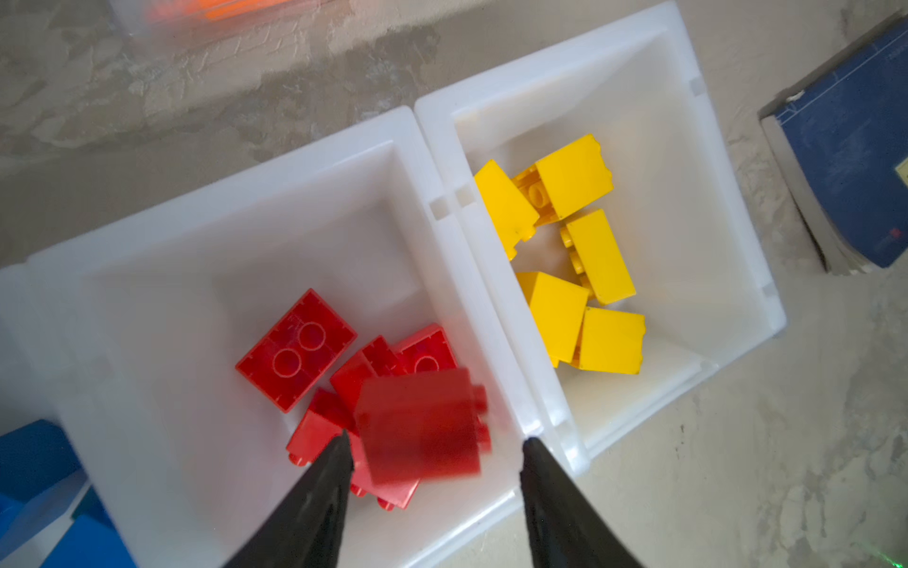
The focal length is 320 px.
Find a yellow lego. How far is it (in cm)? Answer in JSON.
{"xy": [512, 214], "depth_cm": 16.3}
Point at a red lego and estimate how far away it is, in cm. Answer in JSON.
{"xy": [307, 340], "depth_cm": 15.4}
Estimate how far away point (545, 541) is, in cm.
7.8
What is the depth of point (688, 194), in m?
0.15
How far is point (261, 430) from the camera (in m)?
0.14
